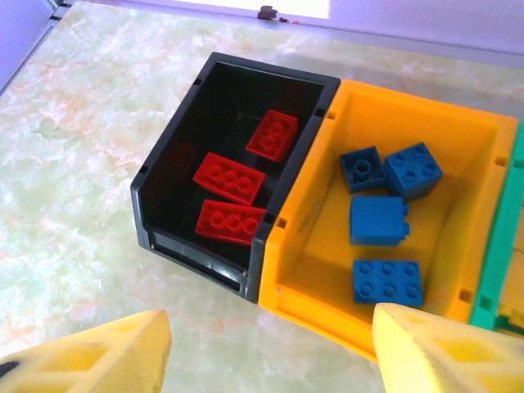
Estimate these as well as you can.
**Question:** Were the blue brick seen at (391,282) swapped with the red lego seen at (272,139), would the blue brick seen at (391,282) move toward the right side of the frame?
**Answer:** No

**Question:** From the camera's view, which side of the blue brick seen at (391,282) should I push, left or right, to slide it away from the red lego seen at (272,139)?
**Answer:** Left

